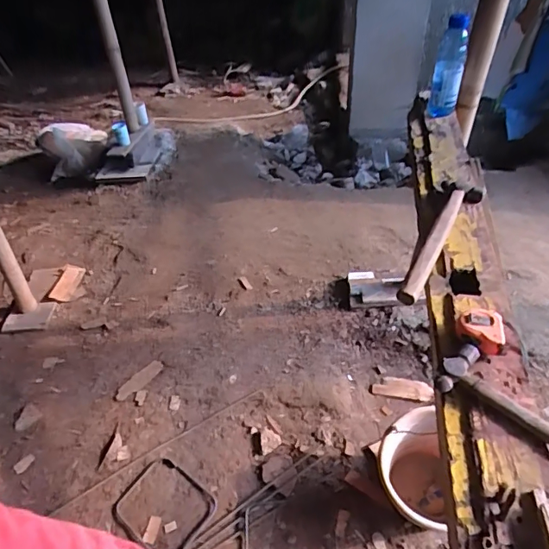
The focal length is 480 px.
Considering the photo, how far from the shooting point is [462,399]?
609 millimetres

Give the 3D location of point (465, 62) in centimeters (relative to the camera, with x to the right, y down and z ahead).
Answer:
(44.6, -49.4, 113.0)

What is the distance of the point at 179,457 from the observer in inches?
57.36

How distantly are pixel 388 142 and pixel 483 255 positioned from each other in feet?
6.575

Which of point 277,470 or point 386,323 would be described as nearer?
point 277,470

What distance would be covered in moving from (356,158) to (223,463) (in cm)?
197.3

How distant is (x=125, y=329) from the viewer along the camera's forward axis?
6.523ft

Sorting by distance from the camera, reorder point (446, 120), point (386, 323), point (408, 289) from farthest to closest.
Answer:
1. point (386, 323)
2. point (446, 120)
3. point (408, 289)

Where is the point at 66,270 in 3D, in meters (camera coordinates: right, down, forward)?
(-1.042, -0.020, 2.433)

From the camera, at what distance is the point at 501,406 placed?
23.28 inches

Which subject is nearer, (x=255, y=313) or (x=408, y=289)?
(x=408, y=289)

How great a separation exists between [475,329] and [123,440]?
48.11 inches

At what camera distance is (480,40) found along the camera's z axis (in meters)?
1.111

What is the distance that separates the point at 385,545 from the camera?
1.261 meters

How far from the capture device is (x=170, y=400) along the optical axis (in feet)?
5.255

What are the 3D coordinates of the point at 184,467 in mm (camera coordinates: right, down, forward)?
(-267, 572, 1436)

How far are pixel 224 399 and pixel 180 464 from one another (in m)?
0.238

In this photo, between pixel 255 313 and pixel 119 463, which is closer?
pixel 119 463

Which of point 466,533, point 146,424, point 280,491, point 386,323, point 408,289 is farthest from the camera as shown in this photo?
point 386,323

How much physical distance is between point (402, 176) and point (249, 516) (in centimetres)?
194.9

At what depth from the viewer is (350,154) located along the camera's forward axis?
285.9 cm

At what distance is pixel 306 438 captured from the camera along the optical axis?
1473 millimetres

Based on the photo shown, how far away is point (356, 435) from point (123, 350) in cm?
95.2
